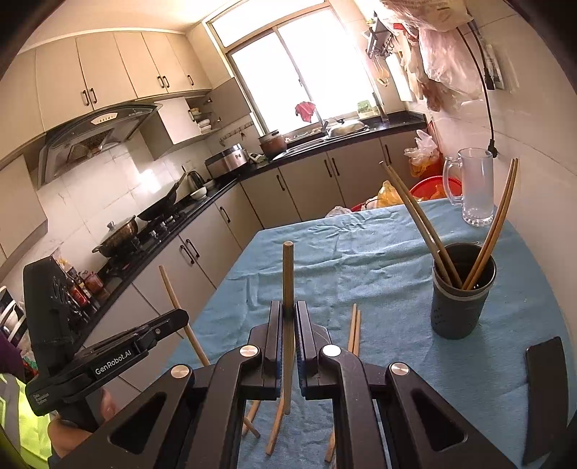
Operator: How far does point 118,193 lie from the point of view of this shot? I need it in m.
Robot: 1.23 m.
Operator: What's the depth of point 344,236 in this frame? I need it in m.
Robot: 0.50 m.
Operator: Which of point 140,96 and point 223,81 is the camera farther from?
Robot: Point 223,81.
Operator: dist point 227,109 to point 282,211? I need it in m.
Robot: 1.20 m.
Operator: Could you estimate how far point 282,211 is from the camera? I need it in m.
Robot: 1.72 m.
Operator: What depth would a depth sensor at the camera report for point 227,109? I need it in m.
Robot: 1.80 m.
Operator: Say whether point 287,103 is located less than 0.7 m from the camera that shot this.
Robot: No.
